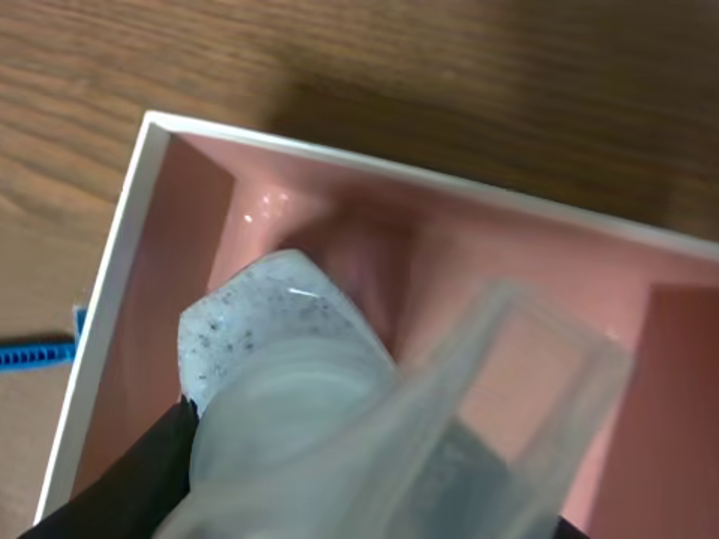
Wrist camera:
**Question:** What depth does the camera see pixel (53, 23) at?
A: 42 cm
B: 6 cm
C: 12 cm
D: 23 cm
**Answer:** D

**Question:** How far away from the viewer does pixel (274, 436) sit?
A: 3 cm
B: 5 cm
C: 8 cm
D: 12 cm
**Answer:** C

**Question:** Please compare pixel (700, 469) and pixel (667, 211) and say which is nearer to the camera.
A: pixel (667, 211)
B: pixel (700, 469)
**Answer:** B

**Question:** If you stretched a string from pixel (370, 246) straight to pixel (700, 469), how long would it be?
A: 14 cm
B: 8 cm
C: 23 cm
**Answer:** A

